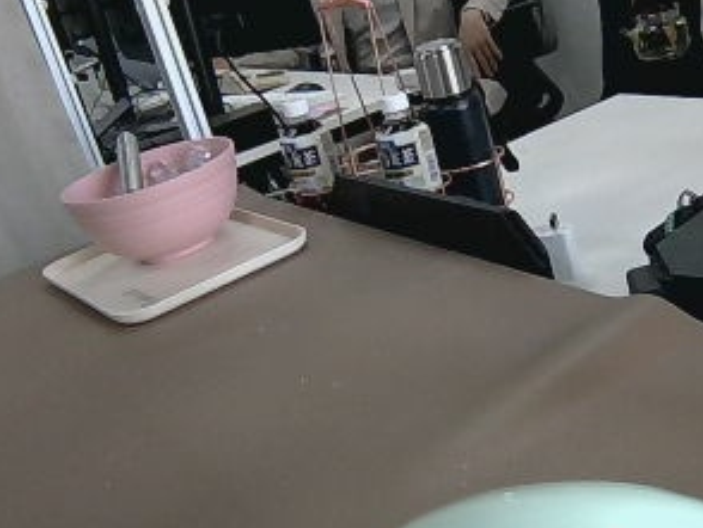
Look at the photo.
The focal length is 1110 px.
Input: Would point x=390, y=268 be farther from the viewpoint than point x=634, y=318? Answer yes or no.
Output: yes
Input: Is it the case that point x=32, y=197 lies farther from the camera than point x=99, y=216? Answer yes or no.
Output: yes
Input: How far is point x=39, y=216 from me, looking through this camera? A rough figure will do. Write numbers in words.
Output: seventy-nine inches
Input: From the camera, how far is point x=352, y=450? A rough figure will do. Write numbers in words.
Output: twenty-nine inches
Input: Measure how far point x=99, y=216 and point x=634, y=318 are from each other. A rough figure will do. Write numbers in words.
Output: twenty-five inches
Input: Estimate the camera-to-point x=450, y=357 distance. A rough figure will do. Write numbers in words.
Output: thirty-three inches
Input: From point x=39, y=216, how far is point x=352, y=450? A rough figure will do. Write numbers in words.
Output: fifty-five inches
